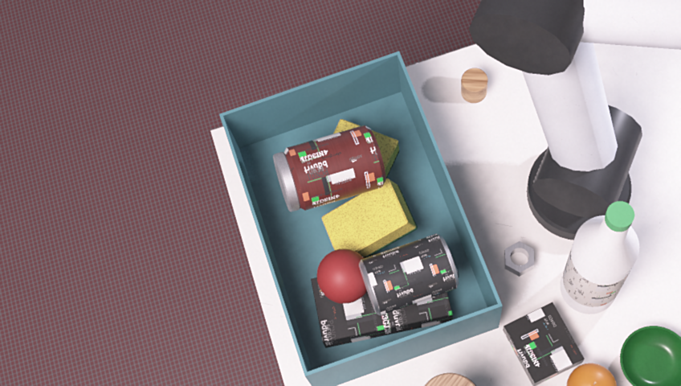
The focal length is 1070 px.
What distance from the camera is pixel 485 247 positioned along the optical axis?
1487mm

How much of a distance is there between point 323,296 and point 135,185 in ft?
4.002

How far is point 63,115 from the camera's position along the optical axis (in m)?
2.643

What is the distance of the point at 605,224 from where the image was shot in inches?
47.03

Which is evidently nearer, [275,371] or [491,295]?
[491,295]

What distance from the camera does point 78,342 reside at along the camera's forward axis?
8.003ft

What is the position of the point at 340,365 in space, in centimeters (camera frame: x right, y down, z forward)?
(-0.1, 21.4, 133.7)

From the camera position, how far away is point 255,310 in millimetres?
2424

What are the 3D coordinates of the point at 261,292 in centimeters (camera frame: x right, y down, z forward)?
(-11.0, 13.8, 149.6)

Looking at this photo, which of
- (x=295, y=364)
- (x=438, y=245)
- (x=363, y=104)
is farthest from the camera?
(x=363, y=104)

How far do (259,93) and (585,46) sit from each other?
61.73 inches

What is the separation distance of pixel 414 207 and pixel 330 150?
0.188m

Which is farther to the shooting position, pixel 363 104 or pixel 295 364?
pixel 363 104

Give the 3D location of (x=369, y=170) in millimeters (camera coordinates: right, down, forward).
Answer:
(37, -30, 1389)

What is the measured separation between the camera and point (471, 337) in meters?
1.444

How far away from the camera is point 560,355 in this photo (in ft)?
4.585

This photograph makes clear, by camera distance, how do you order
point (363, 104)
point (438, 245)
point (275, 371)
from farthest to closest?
point (275, 371)
point (363, 104)
point (438, 245)

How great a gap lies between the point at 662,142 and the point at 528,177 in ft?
0.662

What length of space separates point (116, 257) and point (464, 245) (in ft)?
4.085

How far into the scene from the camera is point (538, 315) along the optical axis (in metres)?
1.418

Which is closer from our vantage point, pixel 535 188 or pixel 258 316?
pixel 535 188

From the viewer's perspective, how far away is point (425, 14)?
103.91 inches

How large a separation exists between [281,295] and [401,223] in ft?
0.618
